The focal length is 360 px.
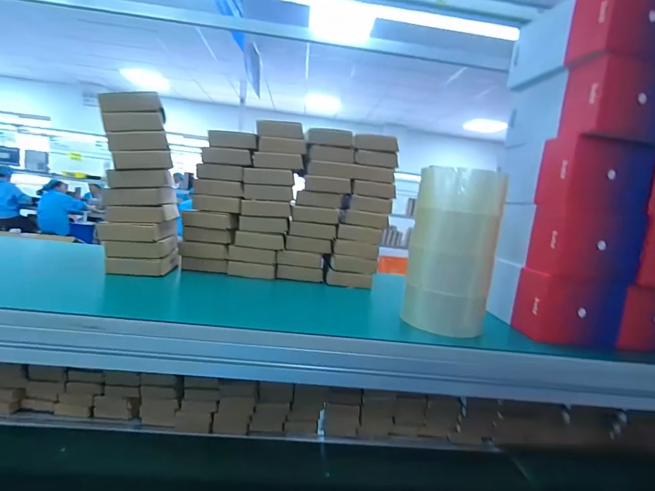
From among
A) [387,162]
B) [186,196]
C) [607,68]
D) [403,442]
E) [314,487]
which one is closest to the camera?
[607,68]

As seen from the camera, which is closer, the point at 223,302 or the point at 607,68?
the point at 607,68

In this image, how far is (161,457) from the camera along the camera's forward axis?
0.752 metres

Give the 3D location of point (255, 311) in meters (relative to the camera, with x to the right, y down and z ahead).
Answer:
(-0.126, 0.115, 0.628)

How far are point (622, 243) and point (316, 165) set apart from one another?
1.439 ft

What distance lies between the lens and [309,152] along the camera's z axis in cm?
61.5

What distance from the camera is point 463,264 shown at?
0.441m

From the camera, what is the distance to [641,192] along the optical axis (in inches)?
17.57

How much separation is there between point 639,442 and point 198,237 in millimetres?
1203

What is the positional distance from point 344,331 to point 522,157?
403 mm

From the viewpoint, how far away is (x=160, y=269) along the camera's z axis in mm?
543

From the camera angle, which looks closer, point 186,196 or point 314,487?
point 186,196

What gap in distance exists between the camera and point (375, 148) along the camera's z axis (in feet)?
2.117

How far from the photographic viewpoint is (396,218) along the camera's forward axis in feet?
2.067

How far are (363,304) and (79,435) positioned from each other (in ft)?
2.188

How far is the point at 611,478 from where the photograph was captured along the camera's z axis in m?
0.894

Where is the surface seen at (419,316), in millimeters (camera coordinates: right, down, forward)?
(120, 93, 472)

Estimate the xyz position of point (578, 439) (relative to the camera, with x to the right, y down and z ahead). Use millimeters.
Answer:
(636, 492, 910)

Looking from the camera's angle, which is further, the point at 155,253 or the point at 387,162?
the point at 387,162

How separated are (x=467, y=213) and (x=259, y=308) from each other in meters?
0.379

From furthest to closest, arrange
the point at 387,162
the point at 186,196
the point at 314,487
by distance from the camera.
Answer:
the point at 314,487 → the point at 387,162 → the point at 186,196

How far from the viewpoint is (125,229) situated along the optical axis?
1.746 feet
